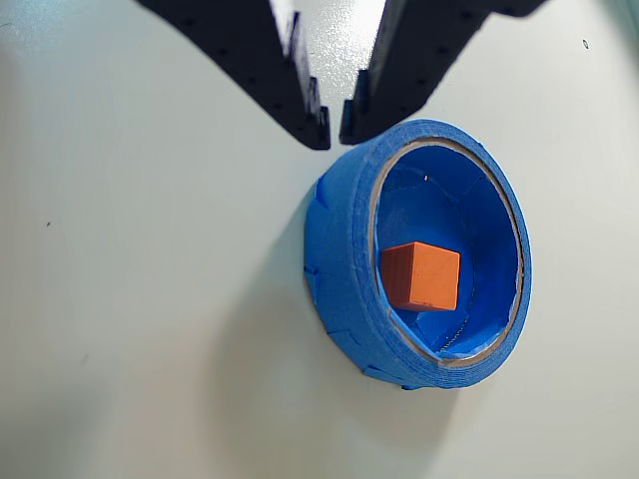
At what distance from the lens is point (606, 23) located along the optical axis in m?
0.332

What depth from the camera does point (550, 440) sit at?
285 mm

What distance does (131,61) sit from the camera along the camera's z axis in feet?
0.634

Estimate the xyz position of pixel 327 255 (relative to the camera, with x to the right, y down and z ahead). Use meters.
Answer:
(0.002, 0.007, 0.216)

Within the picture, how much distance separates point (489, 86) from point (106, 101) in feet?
0.446

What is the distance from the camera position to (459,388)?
0.844 feet

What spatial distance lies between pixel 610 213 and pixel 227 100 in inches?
6.73

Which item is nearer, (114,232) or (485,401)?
(114,232)

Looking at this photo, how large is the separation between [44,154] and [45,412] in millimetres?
53

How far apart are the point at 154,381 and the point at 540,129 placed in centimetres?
16.7

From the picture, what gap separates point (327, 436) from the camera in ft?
0.727

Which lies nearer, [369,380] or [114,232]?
[114,232]

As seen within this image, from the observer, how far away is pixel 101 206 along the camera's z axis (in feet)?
0.607

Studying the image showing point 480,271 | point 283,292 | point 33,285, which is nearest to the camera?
point 33,285

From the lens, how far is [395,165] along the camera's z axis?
0.238 meters

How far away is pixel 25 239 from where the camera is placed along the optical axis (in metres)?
0.174

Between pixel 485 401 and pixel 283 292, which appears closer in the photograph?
pixel 283 292

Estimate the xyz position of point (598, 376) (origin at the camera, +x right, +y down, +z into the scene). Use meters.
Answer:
(0.098, 0.053, 0.306)

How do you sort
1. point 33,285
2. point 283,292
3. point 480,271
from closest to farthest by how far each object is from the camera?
point 33,285 < point 283,292 < point 480,271

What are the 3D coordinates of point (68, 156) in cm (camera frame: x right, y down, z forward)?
(-5.3, -1.5, 18.1)

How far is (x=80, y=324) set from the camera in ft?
0.589

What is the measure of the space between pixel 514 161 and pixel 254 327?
4.65 inches
